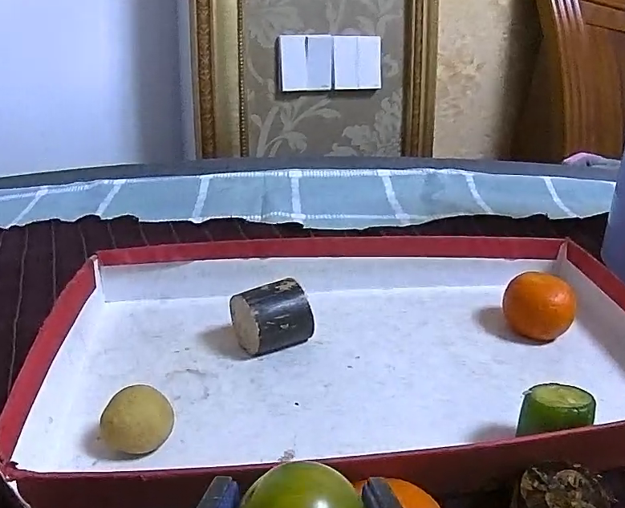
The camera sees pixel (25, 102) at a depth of 85.9 centimeters.
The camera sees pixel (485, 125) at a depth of 113.4 centimeters.
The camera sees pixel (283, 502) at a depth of 12.4 centimeters.
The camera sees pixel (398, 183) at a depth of 59.6 centimeters.
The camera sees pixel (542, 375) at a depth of 29.5 centimeters.
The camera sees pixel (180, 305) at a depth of 35.6 centimeters.
